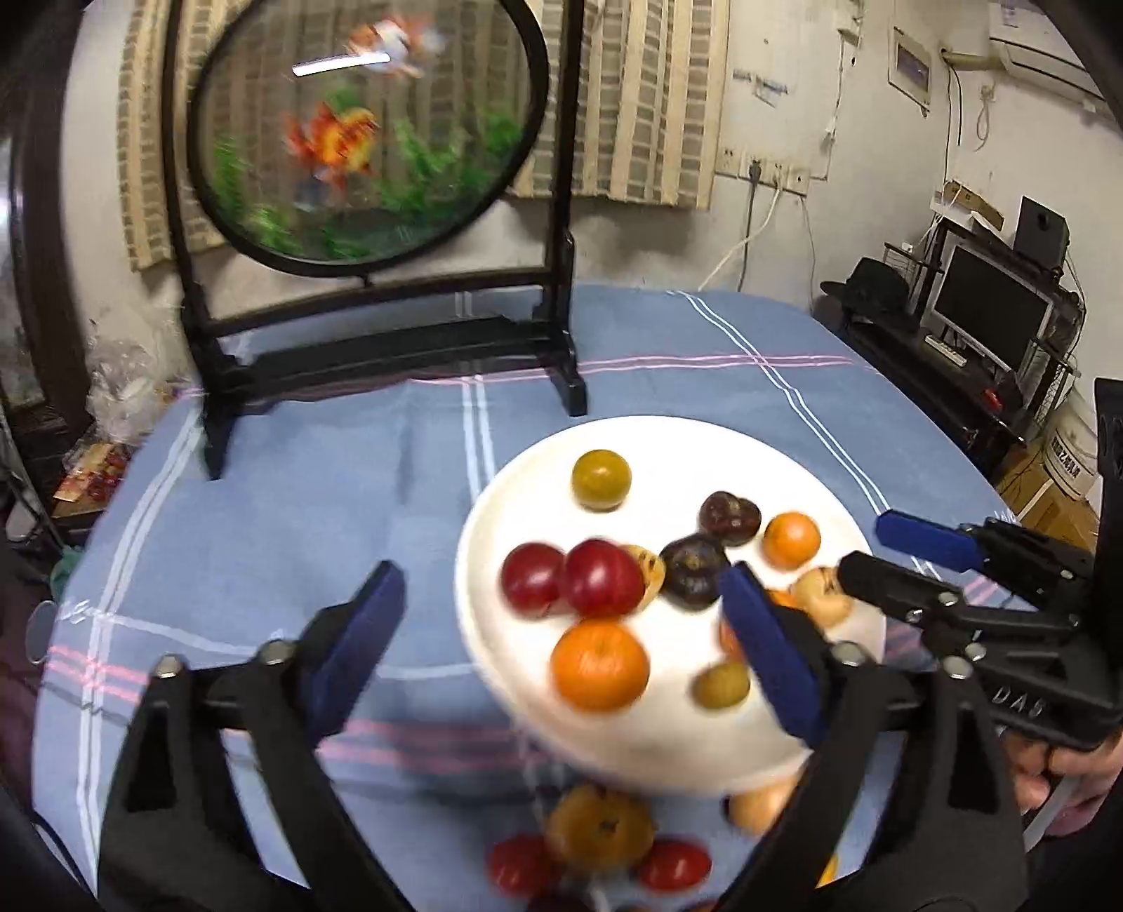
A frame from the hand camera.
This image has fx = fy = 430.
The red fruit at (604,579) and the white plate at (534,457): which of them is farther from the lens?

The white plate.

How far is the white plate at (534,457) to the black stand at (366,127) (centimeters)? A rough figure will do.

Looks like 29 cm.

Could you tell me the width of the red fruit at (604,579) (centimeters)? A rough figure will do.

Probably around 4 cm.

